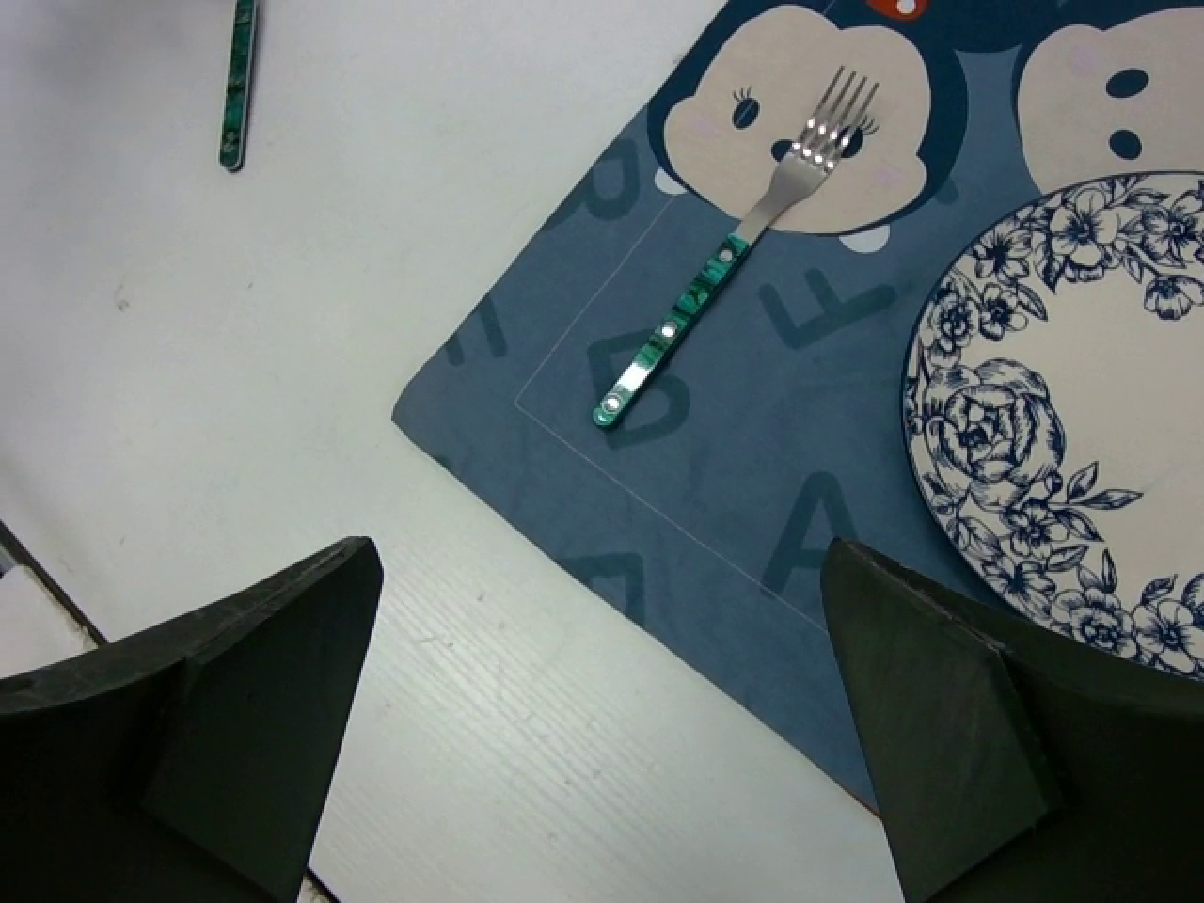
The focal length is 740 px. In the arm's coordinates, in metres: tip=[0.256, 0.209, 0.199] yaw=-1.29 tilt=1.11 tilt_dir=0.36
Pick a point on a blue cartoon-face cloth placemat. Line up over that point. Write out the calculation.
Blue cartoon-face cloth placemat: at (753, 490)
Spot straight below the gripper: (678, 598)
Offset right in the image ≈ 0.036 m
Offset up in the image ≈ 0.049 m
Image right, in the arm's axes = (cos(yaw), sin(yaw)) = (cos(-1.29), sin(-1.29)) = (0.277, -0.961)
Image up, in the arm's axes = (-sin(yaw), cos(yaw)) = (0.961, 0.277)
Move = offset right × image right + offset up × image up = 0.036 × (0.277, -0.961) + 0.049 × (0.961, 0.277) = (0.057, -0.021) m
New position = tip + move = (0.256, 0.209) + (0.057, -0.021) = (0.313, 0.188) m
Distance to move = √(0.057² + (-0.021)²) = 0.061 m
Lined up before the move (within 0.02 m)? 0.061 ≥ 0.02, so no
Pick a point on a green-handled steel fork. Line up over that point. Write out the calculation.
Green-handled steel fork: at (725, 264)
Spot straight below the gripper: (678, 598)
Offset right in the image ≈ 0.029 m
Offset up in the image ≈ 0.159 m
Image right, in the arm's axes = (cos(yaw), sin(yaw)) = (cos(-1.29), sin(-1.29)) = (0.277, -0.961)
Image up, in the arm's axes = (-sin(yaw), cos(yaw)) = (0.961, 0.277)
Move = offset right × image right + offset up × image up = 0.029 × (0.277, -0.961) + 0.159 × (0.961, 0.277) = (0.161, 0.016) m
New position = tip + move = (0.256, 0.209) + (0.161, 0.016) = (0.417, 0.225) m
Distance to move = √(0.161² + 0.016²) = 0.162 m
Lined up before the move (within 0.02 m)? 0.162 ≥ 0.02, so no
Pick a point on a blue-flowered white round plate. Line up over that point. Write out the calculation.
Blue-flowered white round plate: at (1054, 414)
Spot straight below the gripper: (678, 598)
Offset right in the image ≈ 0.166 m
Offset up in the image ≈ 0.075 m
Image right, in the arm's axes = (cos(yaw), sin(yaw)) = (cos(-1.29), sin(-1.29)) = (0.277, -0.961)
Image up, in the arm's axes = (-sin(yaw), cos(yaw)) = (0.961, 0.277)
Move = offset right × image right + offset up × image up = 0.166 × (0.277, -0.961) + 0.075 × (0.961, 0.277) = (0.118, -0.139) m
New position = tip + move = (0.256, 0.209) + (0.118, -0.139) = (0.374, 0.070) m
Distance to move = √(0.118² + (-0.139)²) = 0.182 m
Lined up before the move (within 0.02 m)? 0.182 ≥ 0.02, so no
